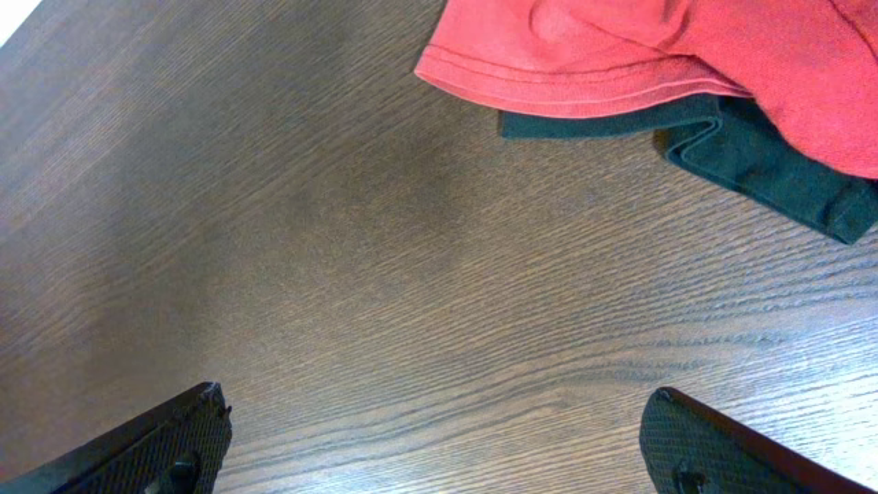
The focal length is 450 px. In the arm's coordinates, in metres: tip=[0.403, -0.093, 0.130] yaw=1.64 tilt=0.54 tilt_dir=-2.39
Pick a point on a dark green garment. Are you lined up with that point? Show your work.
Dark green garment: at (723, 144)
Spot straight below the gripper: (534, 310)
Gap right in the image ≈ 0.079 m
Gap up in the image ≈ 0.077 m
Image right, in the arm's axes = (cos(yaw), sin(yaw)) = (cos(1.64), sin(1.64)) = (-0.069, 0.998)
Image up, in the arm's axes = (-sin(yaw), cos(yaw)) = (-0.998, -0.069)
Move = gap right × image right + gap up × image up = 0.079 × (-0.069, 0.998) + 0.077 × (-0.998, -0.069) = (-0.082, 0.074) m
Goal = tip + move = (0.403, -0.093) + (-0.082, 0.074) = (0.321, -0.019) m
Length of the move = √((-0.082)² + 0.074²) = 0.110 m
Lined up (within 0.02 m)? 0.110 ≥ 0.02, so no
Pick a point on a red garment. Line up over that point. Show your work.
Red garment: at (513, 56)
Spot straight below the gripper: (534, 310)
Gap right in the image ≈ -0.009 m
Gap up in the image ≈ 0.125 m
Image right, in the arm's axes = (cos(yaw), sin(yaw)) = (cos(1.64), sin(1.64)) = (-0.069, 0.998)
Image up, in the arm's axes = (-sin(yaw), cos(yaw)) = (-0.998, -0.069)
Move = gap right × image right + gap up × image up = -0.009 × (-0.069, 0.998) + 0.125 × (-0.998, -0.069) = (-0.124, -0.018) m
Goal = tip + move = (0.403, -0.093) + (-0.124, -0.018) = (0.279, -0.111) m
Length of the move = √((-0.124)² + (-0.018)²) = 0.125 m
Lined up before moving (within 0.02 m)? 0.125 ≥ 0.02, so no
